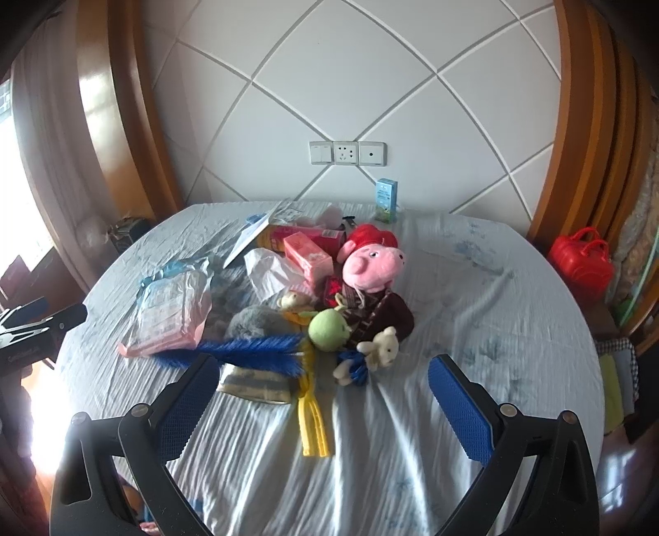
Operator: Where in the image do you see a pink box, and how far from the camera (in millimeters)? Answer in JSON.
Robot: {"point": [309, 253], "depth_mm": 475}
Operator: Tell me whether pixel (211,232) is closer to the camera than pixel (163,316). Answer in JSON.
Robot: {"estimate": false}
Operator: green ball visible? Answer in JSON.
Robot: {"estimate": true}
